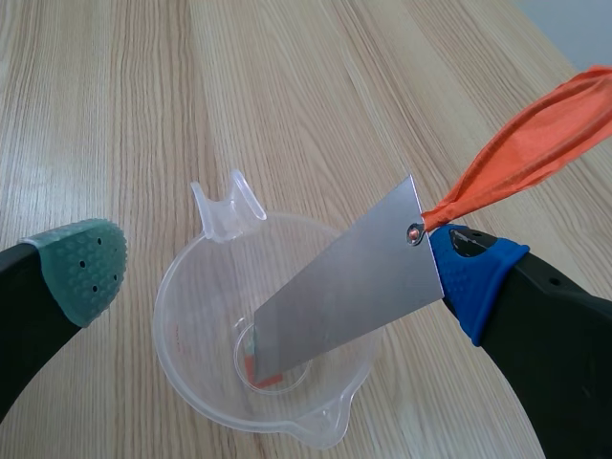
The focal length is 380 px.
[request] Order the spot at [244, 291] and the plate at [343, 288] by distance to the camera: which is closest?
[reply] the plate at [343, 288]
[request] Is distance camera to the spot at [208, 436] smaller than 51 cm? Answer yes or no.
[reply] yes
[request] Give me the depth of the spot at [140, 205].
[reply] approx. 27.8 cm
